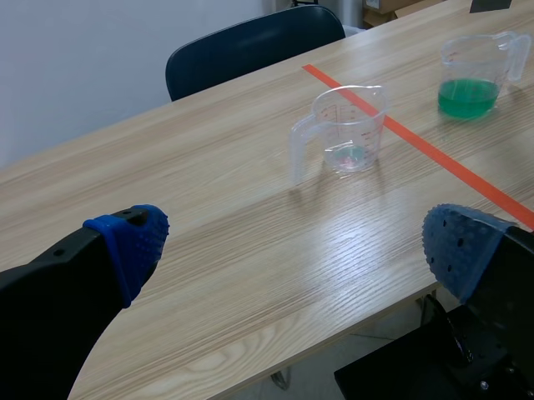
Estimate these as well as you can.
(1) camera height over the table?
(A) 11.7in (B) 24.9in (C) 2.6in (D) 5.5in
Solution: A
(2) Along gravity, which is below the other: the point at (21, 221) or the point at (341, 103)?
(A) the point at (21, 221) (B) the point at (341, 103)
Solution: A
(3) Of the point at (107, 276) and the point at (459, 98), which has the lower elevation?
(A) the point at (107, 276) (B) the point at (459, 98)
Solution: B
